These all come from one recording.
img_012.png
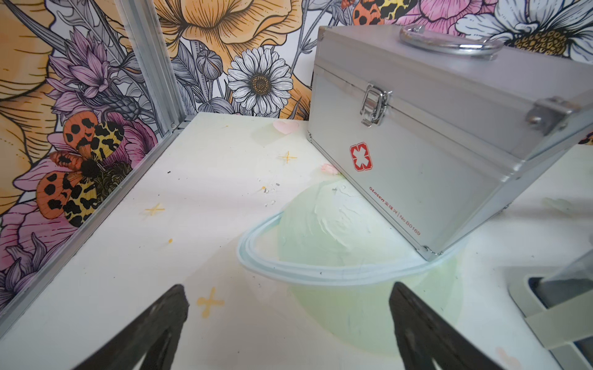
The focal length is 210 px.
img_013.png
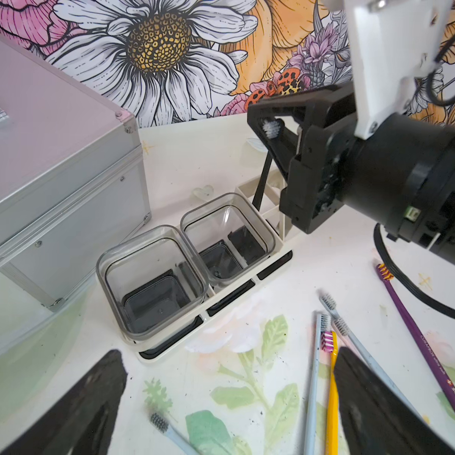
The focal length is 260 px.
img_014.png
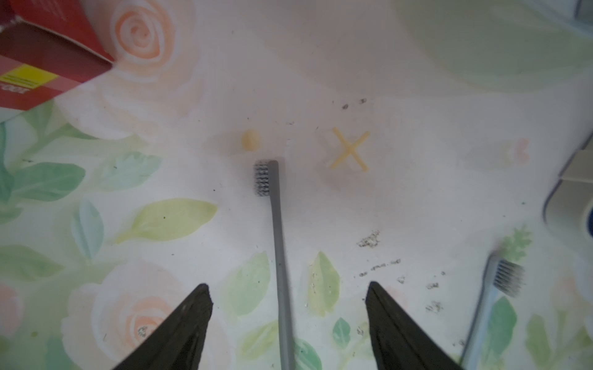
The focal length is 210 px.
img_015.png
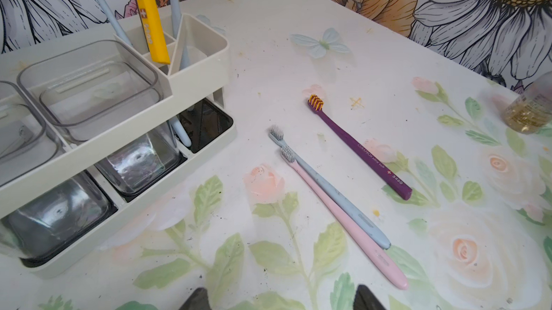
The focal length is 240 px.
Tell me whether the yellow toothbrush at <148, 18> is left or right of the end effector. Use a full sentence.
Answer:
With respect to the fingers, the yellow toothbrush at <148, 18> is located on the left.
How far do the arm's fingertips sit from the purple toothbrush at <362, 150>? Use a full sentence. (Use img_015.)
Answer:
The purple toothbrush at <362, 150> sits 24.3 cm from the gripper's fingertips.
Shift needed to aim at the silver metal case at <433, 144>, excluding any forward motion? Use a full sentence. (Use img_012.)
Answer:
The in-plane displacement between the gripper axis and the silver metal case at <433, 144> amounts to 12.2 cm to the right and 3.3 cm up.
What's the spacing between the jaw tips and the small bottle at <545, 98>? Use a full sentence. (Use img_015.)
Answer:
The gap between the jaw tips and the small bottle at <545, 98> is about 45.0 cm.
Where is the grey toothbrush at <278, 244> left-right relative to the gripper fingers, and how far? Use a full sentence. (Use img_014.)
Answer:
I need to move sideways to line up with the grey toothbrush at <278, 244>, and the move is 0.8 cm to the left.
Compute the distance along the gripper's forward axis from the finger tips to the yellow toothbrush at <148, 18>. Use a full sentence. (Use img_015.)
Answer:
In the gripper's forward direction, the gap from the tips to the yellow toothbrush at <148, 18> measures 13.6 cm.
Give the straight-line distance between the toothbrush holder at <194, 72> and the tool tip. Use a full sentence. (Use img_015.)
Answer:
The gap from the gripper tips to the toothbrush holder at <194, 72> is around 17.3 cm.
